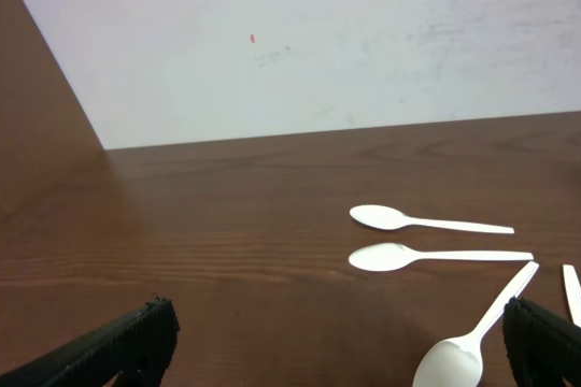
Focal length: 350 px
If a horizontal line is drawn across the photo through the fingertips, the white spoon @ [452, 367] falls below it.
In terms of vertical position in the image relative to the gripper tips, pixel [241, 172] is further up.
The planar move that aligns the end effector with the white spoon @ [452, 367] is 8.1 cm to the right and 14.1 cm down.
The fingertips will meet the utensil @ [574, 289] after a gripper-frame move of 19.5 cm to the right, 12.3 cm down and 15.0 cm forward.
